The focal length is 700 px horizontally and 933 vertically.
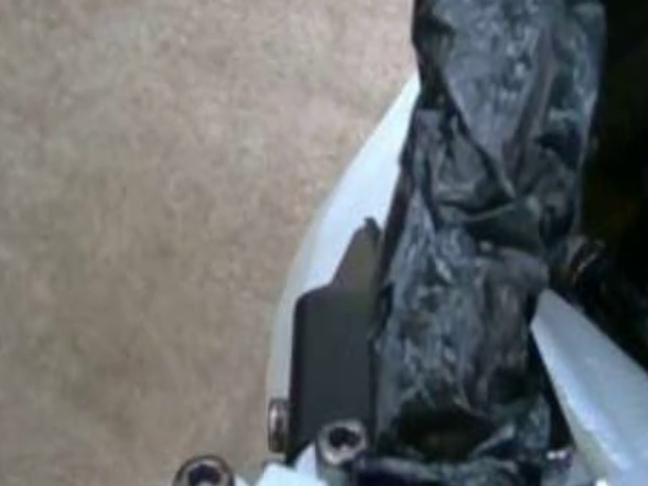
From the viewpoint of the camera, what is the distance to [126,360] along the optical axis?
45.1 centimetres

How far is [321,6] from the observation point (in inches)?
23.48

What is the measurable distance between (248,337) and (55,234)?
13.9 cm

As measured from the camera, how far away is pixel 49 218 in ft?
1.546

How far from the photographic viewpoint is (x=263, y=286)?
0.493 metres

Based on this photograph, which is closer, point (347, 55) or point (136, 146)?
point (136, 146)

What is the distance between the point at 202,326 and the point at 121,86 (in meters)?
0.153

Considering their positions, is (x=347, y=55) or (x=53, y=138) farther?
(x=347, y=55)

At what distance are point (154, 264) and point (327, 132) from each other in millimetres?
159

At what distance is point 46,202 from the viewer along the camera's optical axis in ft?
1.558

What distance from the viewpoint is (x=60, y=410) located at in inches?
16.94

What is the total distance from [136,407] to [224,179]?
142 millimetres

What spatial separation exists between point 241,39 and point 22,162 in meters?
0.181

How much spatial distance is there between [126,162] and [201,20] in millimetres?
115

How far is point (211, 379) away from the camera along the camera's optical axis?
0.461 m

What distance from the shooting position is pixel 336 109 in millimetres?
563

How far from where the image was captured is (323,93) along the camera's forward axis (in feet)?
1.853

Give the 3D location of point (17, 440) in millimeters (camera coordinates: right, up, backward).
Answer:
(-184, -89, -418)

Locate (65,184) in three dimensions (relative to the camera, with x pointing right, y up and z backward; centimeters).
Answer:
(-17.7, 3.0, -48.3)

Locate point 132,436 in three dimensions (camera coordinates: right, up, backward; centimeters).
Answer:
(-11.9, -9.1, -43.5)
